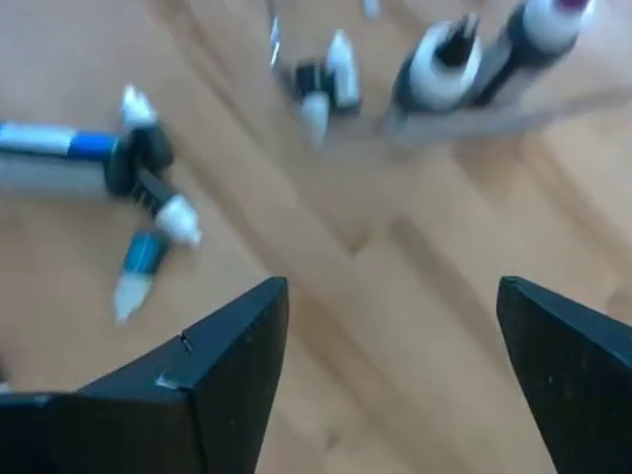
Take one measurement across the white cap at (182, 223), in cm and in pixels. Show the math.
Physical size ≈ 2.8 cm
Edge pixels: (164, 205), (200, 241)
Size in the image = √((200 − 164)² + (241 − 205)²) = 51 px
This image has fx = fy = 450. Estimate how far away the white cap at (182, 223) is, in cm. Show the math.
Distance = focal length × physical size / size in the image = 450 × 2.8 / 51 = 24.7 cm
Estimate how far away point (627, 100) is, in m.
0.31
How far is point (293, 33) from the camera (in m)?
0.29
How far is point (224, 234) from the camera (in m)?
0.27
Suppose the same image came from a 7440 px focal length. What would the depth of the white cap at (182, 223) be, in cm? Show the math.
Distance = focal length × physical size / size in the image = 7440 × 2.8 / 51 = 408.5 cm
